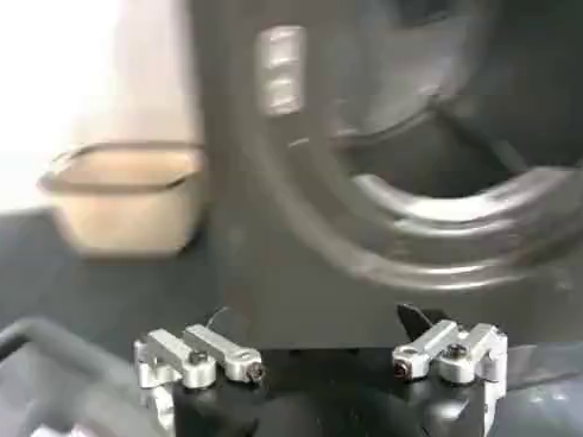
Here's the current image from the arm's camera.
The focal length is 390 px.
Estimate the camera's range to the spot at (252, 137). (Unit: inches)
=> I'd estimate 16.0 inches.
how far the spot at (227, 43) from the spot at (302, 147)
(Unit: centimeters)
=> 12.6 centimeters
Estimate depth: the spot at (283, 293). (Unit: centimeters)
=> The spot at (283, 293) sits about 50.4 centimeters away.
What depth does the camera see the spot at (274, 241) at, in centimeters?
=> It's roughly 46.8 centimeters from the lens.
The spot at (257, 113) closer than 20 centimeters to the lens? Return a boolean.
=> false
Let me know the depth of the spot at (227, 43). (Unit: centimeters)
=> Approximately 36.7 centimeters.
